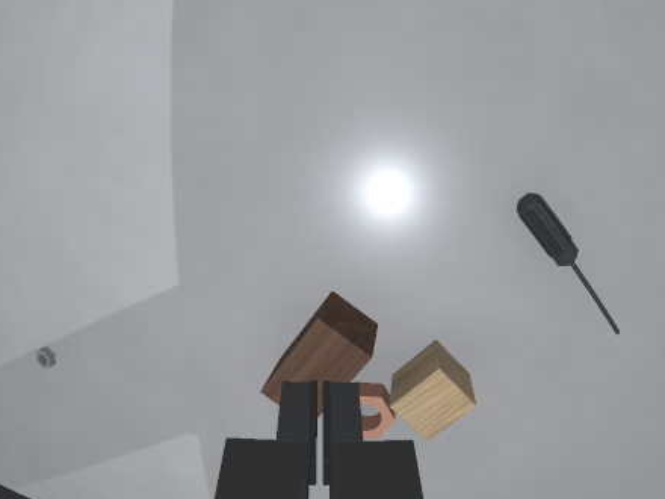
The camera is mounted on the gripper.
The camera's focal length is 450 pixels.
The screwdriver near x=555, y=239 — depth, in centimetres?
~22.5 centimetres
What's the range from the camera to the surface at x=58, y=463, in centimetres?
~35.9 centimetres
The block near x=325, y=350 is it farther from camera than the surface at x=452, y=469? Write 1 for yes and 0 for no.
0
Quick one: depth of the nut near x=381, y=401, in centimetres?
~26.3 centimetres
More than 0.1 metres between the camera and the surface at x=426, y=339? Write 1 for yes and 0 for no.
1
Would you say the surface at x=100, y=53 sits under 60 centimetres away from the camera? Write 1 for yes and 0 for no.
1
